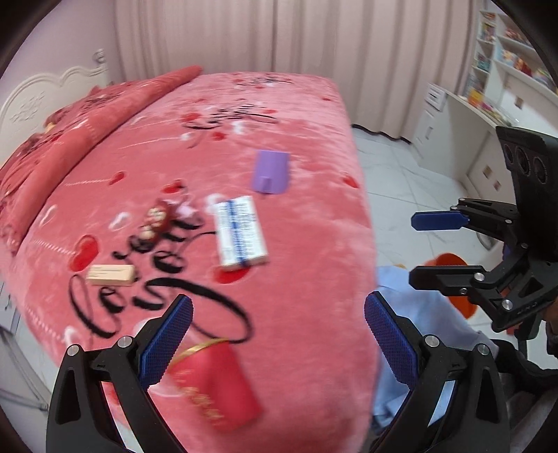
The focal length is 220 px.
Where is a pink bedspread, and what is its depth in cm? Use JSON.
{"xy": [296, 251], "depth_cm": 29.4}
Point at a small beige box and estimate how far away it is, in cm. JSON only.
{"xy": [111, 275], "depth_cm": 24.5}
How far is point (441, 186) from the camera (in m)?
1.30
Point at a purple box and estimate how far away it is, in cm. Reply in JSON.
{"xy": [270, 171], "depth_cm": 34.8}
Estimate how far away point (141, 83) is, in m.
0.93
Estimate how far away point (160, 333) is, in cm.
7.4
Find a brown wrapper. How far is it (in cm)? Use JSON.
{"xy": [159, 220], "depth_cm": 28.8}
